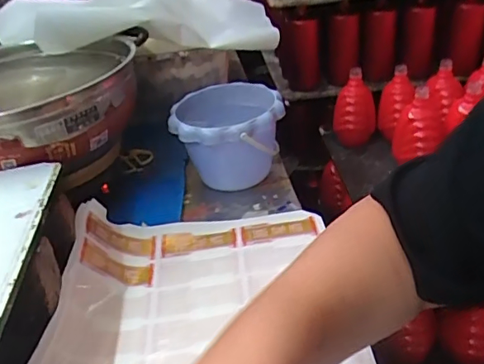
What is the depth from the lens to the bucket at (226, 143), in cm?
72.2
